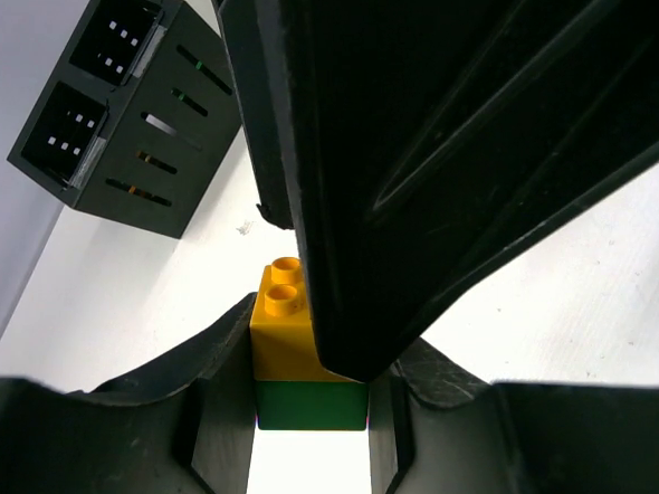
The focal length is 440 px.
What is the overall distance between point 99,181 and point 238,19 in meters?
0.291

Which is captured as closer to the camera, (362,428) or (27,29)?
(362,428)

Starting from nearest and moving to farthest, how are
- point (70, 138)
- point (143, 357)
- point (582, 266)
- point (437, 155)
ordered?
point (437, 155)
point (582, 266)
point (70, 138)
point (143, 357)

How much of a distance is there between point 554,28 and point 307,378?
3.68 inches

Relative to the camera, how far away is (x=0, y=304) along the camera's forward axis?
55.8cm

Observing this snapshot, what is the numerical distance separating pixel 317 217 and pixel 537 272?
0.314 metres

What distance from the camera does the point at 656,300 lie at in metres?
0.299

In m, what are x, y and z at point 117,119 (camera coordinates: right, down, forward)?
(-0.166, -0.100, 0.342)

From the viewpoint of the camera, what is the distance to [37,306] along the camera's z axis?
526 millimetres

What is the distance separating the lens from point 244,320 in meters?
0.116

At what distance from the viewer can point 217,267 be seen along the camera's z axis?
1.439ft

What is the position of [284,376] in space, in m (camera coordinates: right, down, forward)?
(-0.012, 0.034, 0.115)

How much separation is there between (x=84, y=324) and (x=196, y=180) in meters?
0.219

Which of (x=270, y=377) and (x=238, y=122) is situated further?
(x=238, y=122)

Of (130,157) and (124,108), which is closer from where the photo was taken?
(124,108)

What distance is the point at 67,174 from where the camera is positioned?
408 millimetres

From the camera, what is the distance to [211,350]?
9.4 cm

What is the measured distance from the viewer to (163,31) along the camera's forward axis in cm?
34.1

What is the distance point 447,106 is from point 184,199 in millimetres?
418

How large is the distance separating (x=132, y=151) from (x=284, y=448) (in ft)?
0.940

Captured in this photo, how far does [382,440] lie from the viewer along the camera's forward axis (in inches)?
3.34

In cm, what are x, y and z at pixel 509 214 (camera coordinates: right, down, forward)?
(2.7, -0.5, 6.6)

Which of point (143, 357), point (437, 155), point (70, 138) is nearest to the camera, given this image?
point (437, 155)
